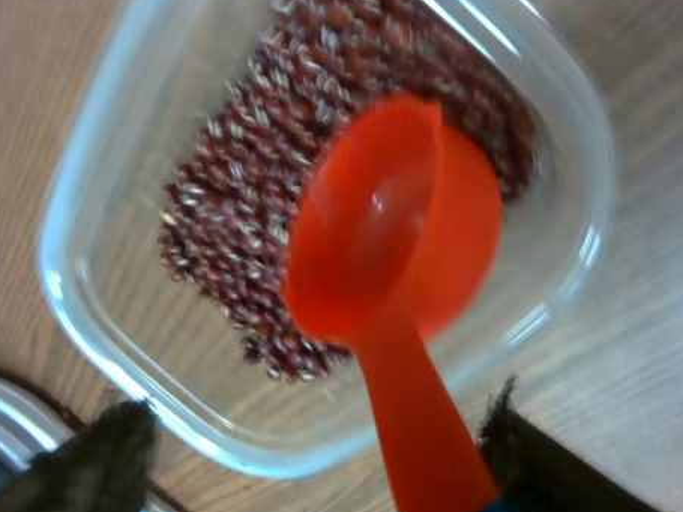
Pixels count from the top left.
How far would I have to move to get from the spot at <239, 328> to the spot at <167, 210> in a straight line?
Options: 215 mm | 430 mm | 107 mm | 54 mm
54 mm

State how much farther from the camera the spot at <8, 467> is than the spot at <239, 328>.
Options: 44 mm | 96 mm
96 mm

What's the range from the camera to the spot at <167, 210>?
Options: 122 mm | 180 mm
180 mm

